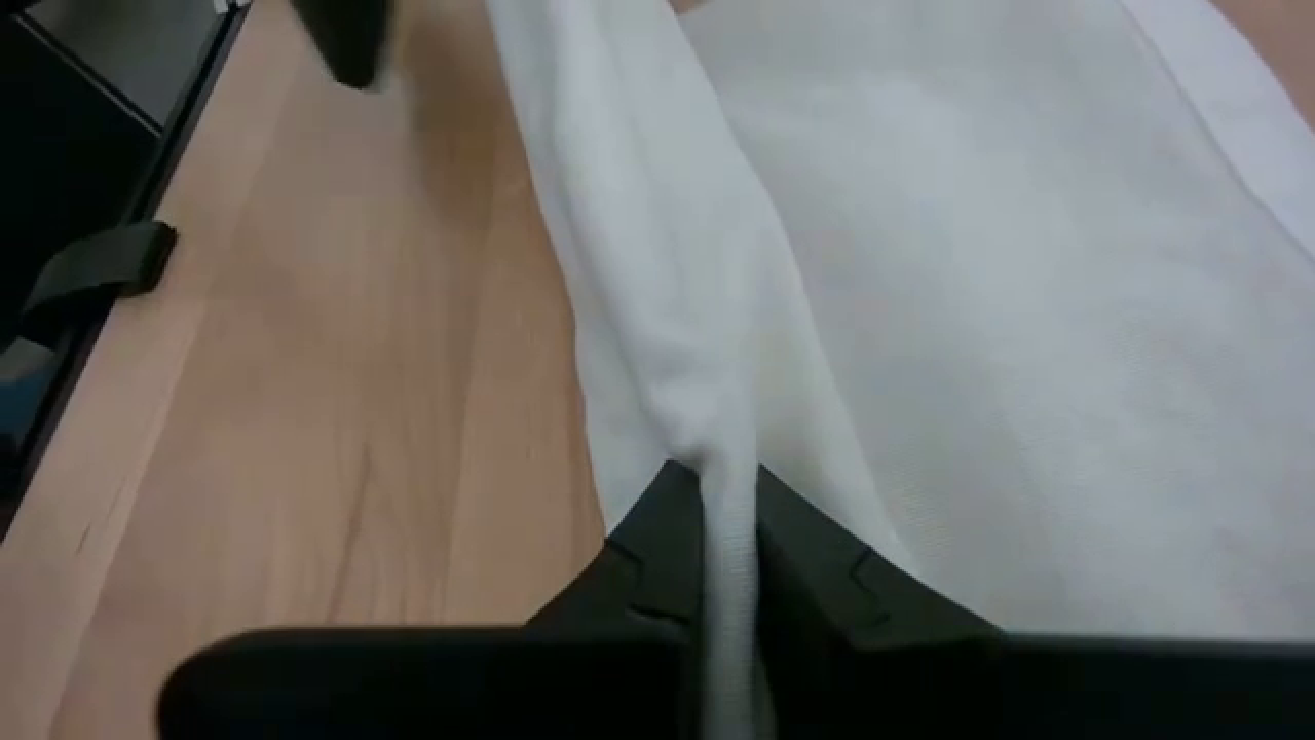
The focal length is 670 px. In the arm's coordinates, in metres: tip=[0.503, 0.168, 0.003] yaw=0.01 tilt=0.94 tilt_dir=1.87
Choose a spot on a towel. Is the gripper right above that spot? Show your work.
Towel: pixel (693, 457)
Where the gripper would land: (727, 485)
Gap right in the picture ~ -0.003 m
Gap up in the picture ~ 0.001 m
Picture right, in the arm's axes = (cos(yaw), sin(yaw)) = (cos(0.01), sin(0.01)) = (1.000, 0.010)
Picture up, in the arm's axes = (-sin(yaw), cos(yaw)) = (-0.010, 1.000)
Move = gap right * picture right + gap up * picture up = -0.003 * (1.000, 0.010) + 0.001 * (-0.010, 1.000) = (-0.003, 0.001) m
Goal = tip + move = (0.503, 0.168) + (-0.003, 0.001) = (0.500, 0.169) m
Distance to move = sqrt((-0.003)**2 + 0.001**2) = 0.003 m
Lined up (within 0.02 m)? 0.003 < 0.02, so yes
